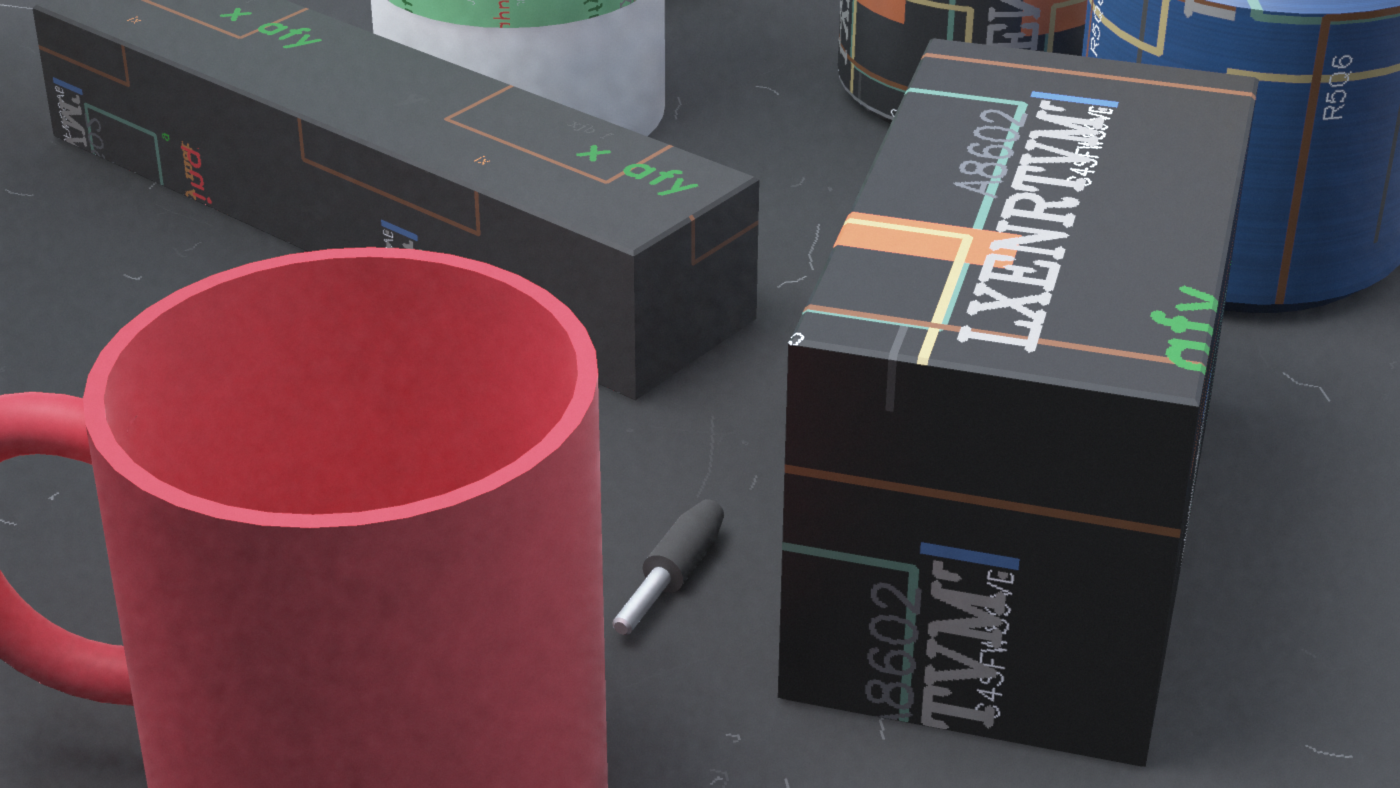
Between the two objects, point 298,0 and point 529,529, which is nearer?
point 529,529

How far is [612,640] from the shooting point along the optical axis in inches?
17.18

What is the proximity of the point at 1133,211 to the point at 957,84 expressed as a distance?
0.189ft

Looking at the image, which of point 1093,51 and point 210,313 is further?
point 1093,51

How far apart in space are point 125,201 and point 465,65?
0.091 m

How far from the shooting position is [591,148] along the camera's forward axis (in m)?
0.521

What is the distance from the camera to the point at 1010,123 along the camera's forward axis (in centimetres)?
44.4

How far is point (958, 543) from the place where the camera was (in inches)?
15.43

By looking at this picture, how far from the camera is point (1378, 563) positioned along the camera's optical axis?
457mm

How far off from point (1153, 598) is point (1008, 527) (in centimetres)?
2.7

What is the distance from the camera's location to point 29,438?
364 mm

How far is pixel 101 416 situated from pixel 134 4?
0.267 m

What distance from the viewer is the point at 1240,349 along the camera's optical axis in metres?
0.522

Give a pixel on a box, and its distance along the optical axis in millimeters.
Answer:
(411, 164), 516 millimeters

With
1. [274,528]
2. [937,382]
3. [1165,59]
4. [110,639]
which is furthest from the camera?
[1165,59]

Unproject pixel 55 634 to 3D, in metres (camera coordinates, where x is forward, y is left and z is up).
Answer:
(0.393, 0.109, -0.041)

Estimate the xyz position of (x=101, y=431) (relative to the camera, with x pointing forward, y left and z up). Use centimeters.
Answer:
(34.1, 8.8, -0.5)

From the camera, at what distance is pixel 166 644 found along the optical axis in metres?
0.344
